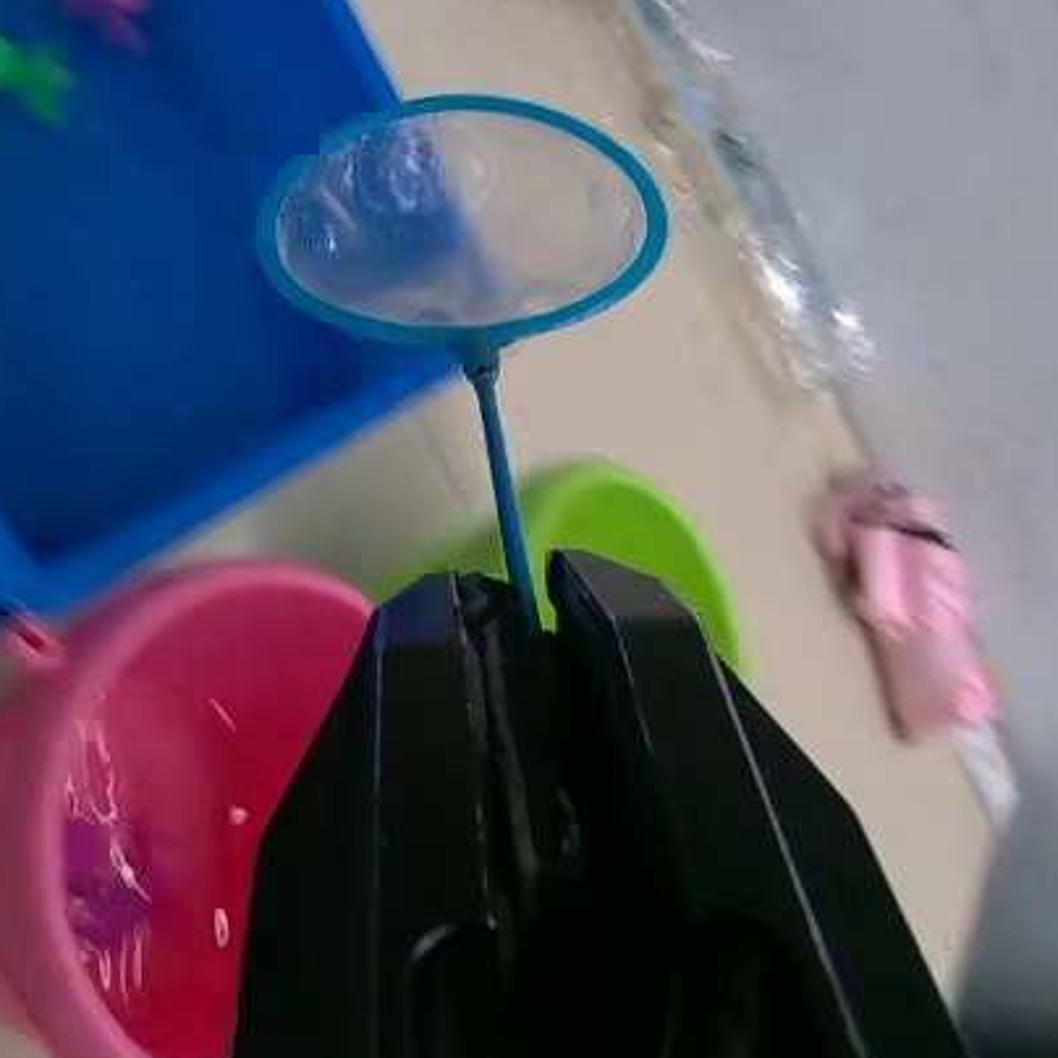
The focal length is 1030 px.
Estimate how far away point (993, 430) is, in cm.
73.4
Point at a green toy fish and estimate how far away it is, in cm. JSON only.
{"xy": [1, 66], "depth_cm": 29.9}
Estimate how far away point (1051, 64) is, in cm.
61.2
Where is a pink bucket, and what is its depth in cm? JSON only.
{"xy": [106, 805], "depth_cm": 24.8}
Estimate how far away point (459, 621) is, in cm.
7.9
